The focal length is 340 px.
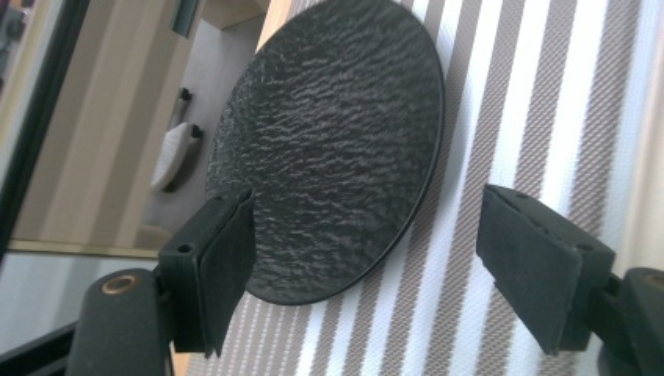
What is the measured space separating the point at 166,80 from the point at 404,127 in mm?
1228

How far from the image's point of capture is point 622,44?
0.139 m

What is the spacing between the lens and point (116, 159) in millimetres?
1103

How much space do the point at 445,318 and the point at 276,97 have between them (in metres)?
0.196

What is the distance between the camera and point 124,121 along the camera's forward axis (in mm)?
1104

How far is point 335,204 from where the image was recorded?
207mm

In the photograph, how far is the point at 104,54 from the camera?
1.037m

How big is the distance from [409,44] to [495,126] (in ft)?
0.212

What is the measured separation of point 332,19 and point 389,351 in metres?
0.211

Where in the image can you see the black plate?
(329, 149)

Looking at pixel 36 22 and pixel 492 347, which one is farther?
pixel 36 22

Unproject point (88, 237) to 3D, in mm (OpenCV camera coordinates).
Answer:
(-773, 161, 1070)

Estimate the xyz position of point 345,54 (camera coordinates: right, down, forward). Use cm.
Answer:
(0.9, -8.9, 22.8)

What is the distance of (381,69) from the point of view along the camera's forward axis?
0.204m

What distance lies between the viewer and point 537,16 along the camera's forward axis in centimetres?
16.3

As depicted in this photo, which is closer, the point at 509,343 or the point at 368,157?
the point at 509,343

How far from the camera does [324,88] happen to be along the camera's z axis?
0.777 ft

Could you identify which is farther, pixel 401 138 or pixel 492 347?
pixel 401 138
